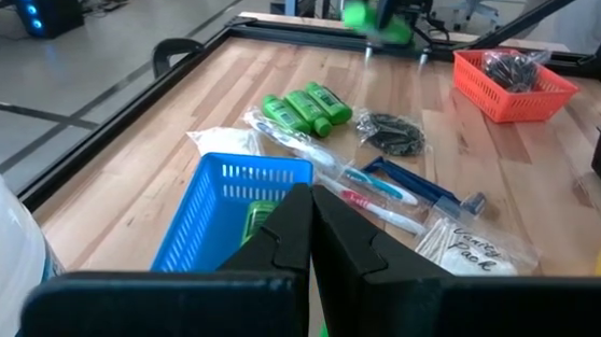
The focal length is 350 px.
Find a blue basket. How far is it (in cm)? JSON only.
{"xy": [236, 180], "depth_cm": 37.1}
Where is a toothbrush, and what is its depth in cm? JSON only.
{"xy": [403, 223], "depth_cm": 35.7}
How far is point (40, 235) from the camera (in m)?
0.123
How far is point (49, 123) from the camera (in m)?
2.177
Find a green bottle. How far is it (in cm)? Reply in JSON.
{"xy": [338, 112], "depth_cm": 49.9}
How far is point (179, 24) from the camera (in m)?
3.777
